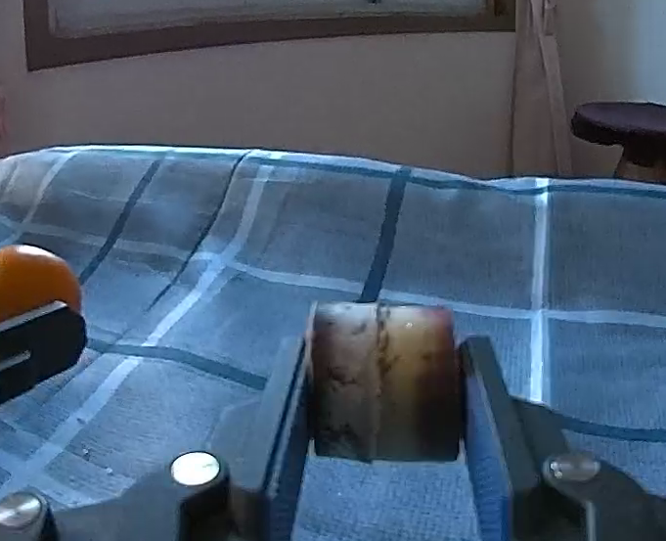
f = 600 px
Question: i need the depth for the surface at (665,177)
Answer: 1.85m.

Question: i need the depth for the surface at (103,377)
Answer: 0.30m.

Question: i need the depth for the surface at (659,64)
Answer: 2.10m.

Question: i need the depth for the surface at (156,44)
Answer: 1.30m.

